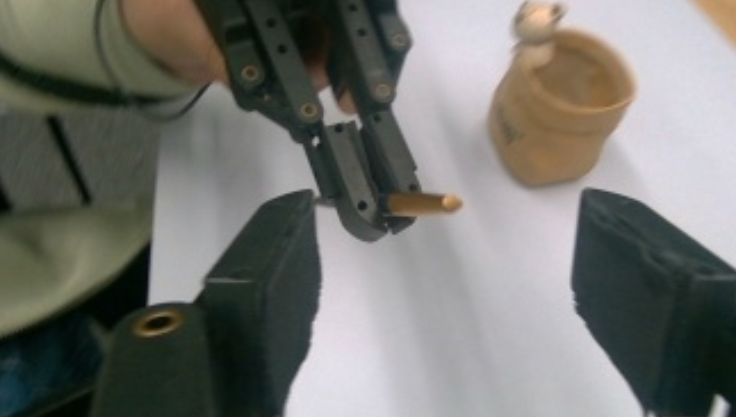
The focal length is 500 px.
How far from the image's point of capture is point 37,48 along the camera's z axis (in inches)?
11.22

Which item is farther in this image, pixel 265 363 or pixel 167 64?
pixel 167 64

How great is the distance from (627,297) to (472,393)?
0.662 ft

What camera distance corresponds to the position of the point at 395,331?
27.7 cm

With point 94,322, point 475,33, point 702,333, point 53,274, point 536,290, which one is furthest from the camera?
point 475,33

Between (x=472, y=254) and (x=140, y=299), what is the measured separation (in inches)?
9.34

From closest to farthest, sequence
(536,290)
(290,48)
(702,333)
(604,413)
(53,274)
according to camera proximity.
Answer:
(702,333)
(290,48)
(604,413)
(536,290)
(53,274)

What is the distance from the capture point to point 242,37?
0.165 m

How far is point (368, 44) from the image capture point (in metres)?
0.178

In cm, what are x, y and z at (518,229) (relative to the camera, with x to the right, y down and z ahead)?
(9.8, 1.3, 31.6)

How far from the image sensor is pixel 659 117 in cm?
37.6

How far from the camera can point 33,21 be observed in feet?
0.887

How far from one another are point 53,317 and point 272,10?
25.5 cm

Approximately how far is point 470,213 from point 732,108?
25.6 centimetres

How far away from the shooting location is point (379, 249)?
30.5 cm

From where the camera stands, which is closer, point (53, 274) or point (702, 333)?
point (702, 333)

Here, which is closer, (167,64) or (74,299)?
(167,64)

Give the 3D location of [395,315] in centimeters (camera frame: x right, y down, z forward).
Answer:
(1.6, 6.1, 28.2)

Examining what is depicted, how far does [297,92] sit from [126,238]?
251mm

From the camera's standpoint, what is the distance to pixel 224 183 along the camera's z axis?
330 mm

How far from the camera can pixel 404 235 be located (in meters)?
0.311

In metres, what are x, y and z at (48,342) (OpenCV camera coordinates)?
(-0.185, 0.078, 0.302)

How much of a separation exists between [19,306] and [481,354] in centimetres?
25.8
